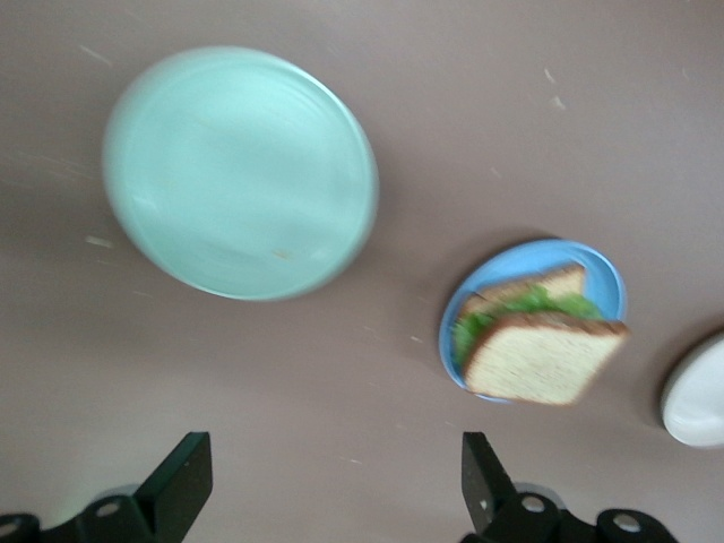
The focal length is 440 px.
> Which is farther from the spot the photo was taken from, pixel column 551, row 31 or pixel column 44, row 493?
pixel column 44, row 493
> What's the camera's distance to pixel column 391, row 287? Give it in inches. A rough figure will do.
17
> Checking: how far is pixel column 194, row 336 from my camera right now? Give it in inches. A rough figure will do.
17
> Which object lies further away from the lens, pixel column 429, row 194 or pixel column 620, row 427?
pixel column 620, row 427
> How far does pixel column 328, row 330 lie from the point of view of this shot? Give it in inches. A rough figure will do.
18
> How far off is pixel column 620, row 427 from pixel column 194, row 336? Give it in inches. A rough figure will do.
22
